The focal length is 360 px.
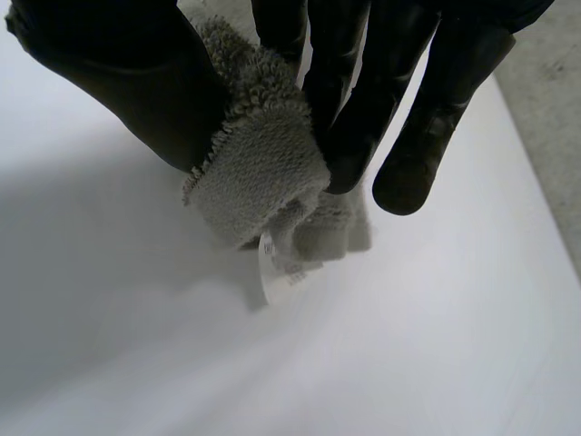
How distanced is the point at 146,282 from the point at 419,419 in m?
0.204

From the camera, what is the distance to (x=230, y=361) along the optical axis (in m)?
0.176

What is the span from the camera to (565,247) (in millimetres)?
543

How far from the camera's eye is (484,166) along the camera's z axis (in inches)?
17.83

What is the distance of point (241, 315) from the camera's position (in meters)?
0.187

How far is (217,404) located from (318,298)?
0.274 ft

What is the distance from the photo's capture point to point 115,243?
0.533 ft

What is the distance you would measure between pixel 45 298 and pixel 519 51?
65.8cm

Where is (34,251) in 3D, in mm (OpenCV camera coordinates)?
(-104, 15, 146)

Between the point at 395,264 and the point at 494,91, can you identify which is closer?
the point at 395,264

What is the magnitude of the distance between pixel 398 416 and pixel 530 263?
1.037ft

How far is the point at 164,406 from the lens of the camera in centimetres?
15.4

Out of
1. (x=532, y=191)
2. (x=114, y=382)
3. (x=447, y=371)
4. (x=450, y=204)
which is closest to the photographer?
(x=114, y=382)

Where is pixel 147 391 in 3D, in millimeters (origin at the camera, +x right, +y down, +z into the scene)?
(-61, 76, 154)

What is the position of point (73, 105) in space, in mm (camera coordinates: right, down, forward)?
(-101, -52, 168)

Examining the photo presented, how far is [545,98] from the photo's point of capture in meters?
0.524

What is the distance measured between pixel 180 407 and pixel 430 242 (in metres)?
0.242

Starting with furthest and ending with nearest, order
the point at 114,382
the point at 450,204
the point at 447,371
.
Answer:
the point at 450,204 → the point at 447,371 → the point at 114,382

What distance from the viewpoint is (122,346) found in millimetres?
152

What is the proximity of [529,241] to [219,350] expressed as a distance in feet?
1.483

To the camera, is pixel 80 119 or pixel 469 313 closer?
pixel 80 119

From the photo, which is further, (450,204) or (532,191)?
(532,191)

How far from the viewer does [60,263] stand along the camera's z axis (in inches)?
5.87
